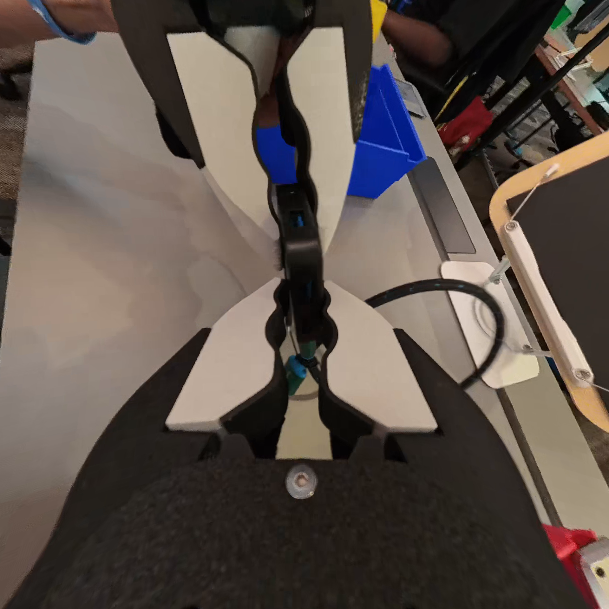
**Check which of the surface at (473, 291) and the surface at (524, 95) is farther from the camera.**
The surface at (524, 95) is further.

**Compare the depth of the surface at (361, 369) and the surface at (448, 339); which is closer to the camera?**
The surface at (361, 369) is closer to the camera.

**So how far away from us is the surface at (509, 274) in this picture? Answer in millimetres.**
It's about 1839 millimetres away.

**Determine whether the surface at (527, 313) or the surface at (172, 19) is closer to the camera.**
That would be the surface at (172, 19).

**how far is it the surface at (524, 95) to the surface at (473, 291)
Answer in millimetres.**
2945 millimetres

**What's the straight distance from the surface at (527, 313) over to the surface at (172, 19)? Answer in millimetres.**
Approximately 2305 millimetres.

